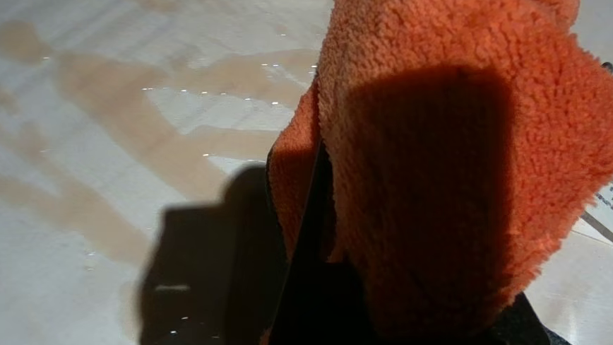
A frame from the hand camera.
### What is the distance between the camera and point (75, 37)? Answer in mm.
133 mm.

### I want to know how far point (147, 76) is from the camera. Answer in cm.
13.1 cm.

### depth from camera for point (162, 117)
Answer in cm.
12.8 cm.

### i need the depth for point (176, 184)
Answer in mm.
125 mm.

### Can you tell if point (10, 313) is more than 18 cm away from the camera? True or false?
False.

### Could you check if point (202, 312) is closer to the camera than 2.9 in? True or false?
False.

